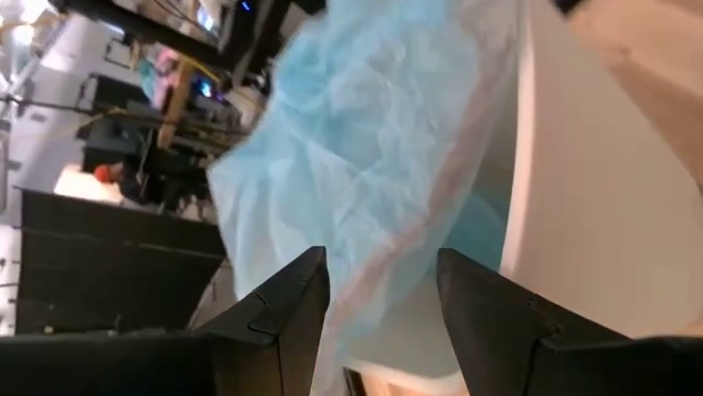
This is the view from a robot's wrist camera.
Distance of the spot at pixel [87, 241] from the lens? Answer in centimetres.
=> Roughly 313.1 cm.
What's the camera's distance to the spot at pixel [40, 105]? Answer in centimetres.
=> About 330.5 cm from the camera.
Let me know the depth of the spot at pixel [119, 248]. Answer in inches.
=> It's 128.3 in away.
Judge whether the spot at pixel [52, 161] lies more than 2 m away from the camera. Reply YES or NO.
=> YES.
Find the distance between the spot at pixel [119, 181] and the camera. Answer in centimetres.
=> The camera is 340.8 cm from the spot at pixel [119, 181].
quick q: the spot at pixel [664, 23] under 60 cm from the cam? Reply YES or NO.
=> YES.
